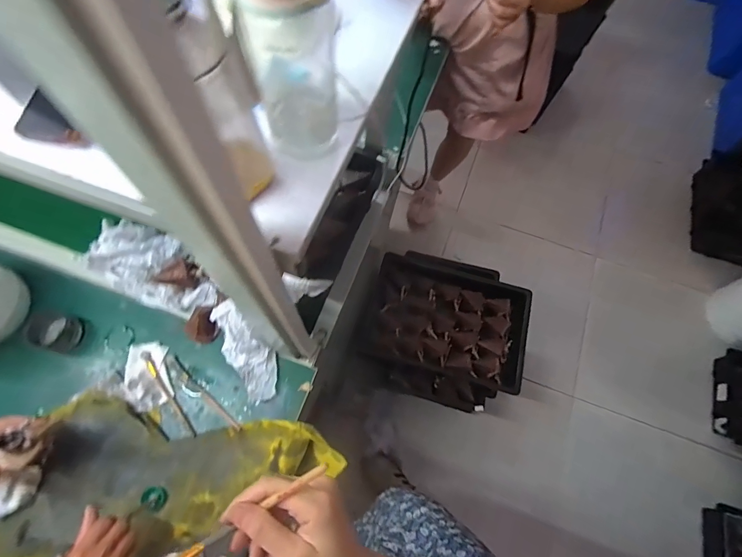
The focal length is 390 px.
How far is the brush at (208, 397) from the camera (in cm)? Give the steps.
Edge pixels: (168, 359), (236, 430)
Physical size across the line of sight ≈ 16.8 cm
Size in the image = √((236 − 168)² + (430 − 359)²) = 98 px
Depth = focal length × physical size ÷ size in the image = 390 × 16.8 ÷ 98 = 66.9 cm
